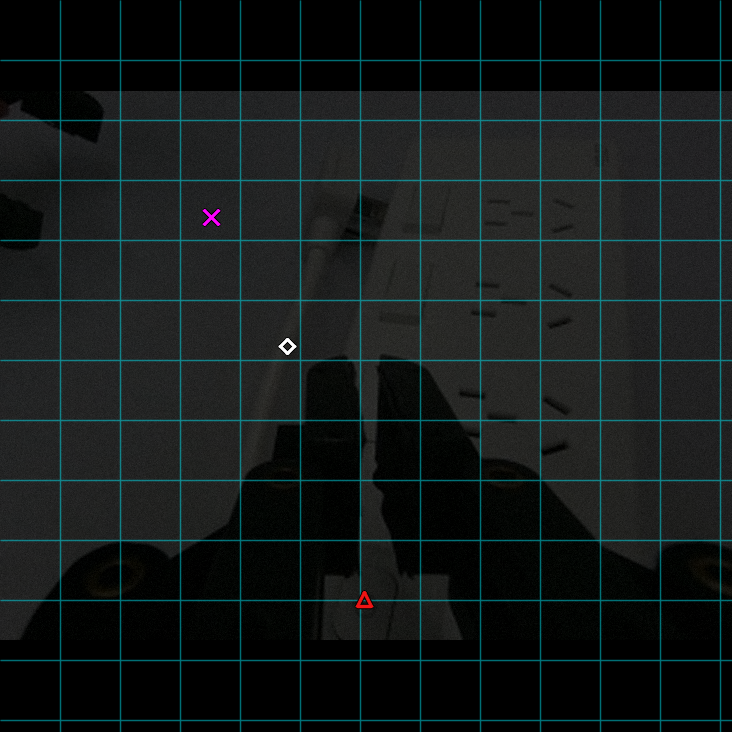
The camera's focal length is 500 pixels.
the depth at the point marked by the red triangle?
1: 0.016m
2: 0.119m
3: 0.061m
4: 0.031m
2
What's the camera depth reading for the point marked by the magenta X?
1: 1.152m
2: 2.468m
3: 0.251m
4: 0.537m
3
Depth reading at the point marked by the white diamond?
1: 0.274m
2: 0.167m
2
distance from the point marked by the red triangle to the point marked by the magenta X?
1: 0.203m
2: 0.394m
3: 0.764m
1
